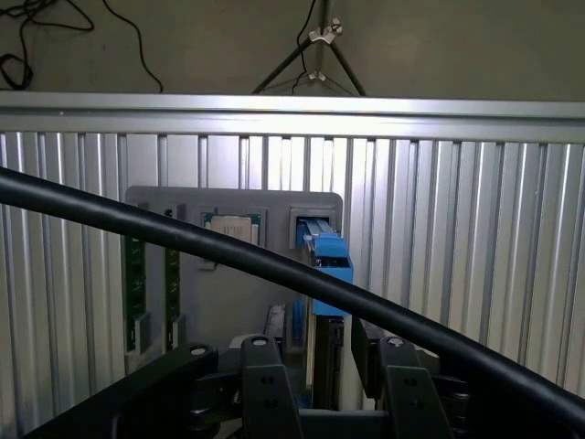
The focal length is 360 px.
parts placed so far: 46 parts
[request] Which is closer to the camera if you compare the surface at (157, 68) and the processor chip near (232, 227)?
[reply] processor chip near (232, 227)
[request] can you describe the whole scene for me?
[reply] a dark robot gripper reaches in from the bottom over a ribbed, silvery metal surface. there's a grey tray on it holding a chip, green circuit sticks and a blue and black part, and a thick black cable cuts across the view. beyond the metal edge you can see a plain floor with thin black cables and the legs of a stand.
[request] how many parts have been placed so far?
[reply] 46 parts
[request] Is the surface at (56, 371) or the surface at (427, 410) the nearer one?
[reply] surface at (427, 410)
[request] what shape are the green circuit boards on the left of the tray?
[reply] long, thin rectangles
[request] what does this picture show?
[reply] a robot gripper over a grey tray of computer-looking parts on a ribbed metal surface, with a black cable crossing in front.
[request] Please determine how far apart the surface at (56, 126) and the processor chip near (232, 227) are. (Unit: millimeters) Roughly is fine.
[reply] 199
